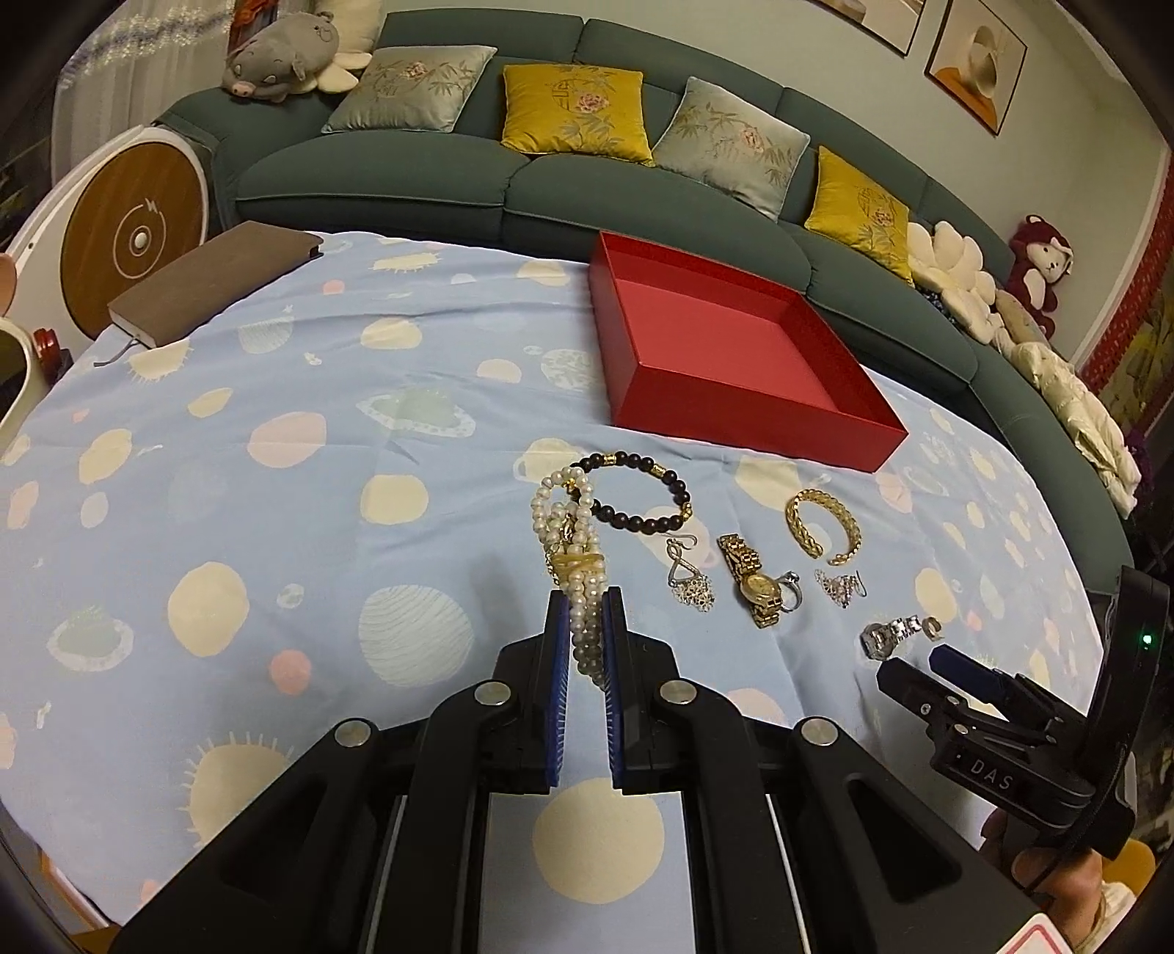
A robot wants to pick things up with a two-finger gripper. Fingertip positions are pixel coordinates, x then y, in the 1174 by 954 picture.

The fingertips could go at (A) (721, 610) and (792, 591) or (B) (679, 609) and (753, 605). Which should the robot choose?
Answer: A

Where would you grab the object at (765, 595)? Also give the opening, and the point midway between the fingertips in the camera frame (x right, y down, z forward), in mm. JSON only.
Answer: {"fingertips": [[727, 618], [776, 559]], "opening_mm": 56, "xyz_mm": [87, 49, 227]}

